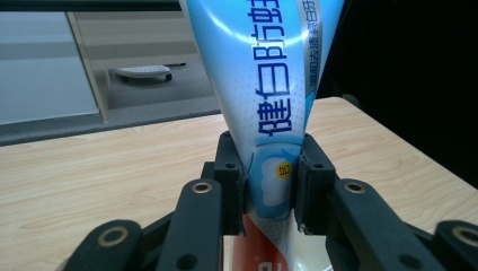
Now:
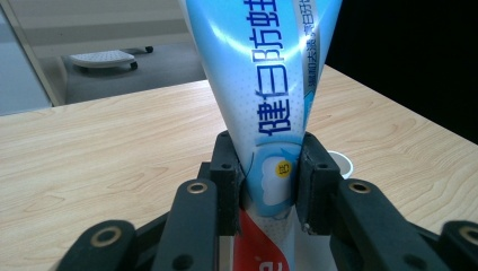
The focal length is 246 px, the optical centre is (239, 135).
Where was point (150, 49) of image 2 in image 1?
[184, 64]
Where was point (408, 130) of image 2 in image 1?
[411, 166]
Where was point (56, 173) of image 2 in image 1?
[145, 179]
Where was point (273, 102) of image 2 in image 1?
moved
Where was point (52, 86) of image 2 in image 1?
[100, 94]
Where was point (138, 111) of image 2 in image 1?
[195, 134]
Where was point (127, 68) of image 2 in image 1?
[163, 79]
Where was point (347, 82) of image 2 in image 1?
[364, 119]
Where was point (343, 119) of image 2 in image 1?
[357, 152]
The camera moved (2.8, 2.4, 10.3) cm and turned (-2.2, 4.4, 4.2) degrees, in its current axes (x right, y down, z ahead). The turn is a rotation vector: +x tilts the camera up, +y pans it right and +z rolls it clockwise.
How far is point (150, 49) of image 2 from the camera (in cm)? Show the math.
In image 1: (184, 64)
Lens distortion: small
Without the rotation = (184, 64) rotated by (2.2, -4.4, -4.2) degrees = (157, 57)
Shift in y = 57 - 49 = 8 px, too small to triangulate
Estimated depth: about 224.7 cm
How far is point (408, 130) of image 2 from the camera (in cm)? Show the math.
In image 1: (411, 166)
Lens distortion: small
Without the rotation = (411, 166) rotated by (2.2, -4.4, -4.2) degrees = (385, 144)
Shift in x = 385 - 408 = -23 px
Pixels from centre = 385 - 239 = 146 px
Depth = (focal length * move right - pixels from centre * move ahead) / shift = (246 * 2.8 - 146 * 10.3) / (-23) = (688.8 - 1503.8) / (-23) = -815 / (-23) = 35.4 cm
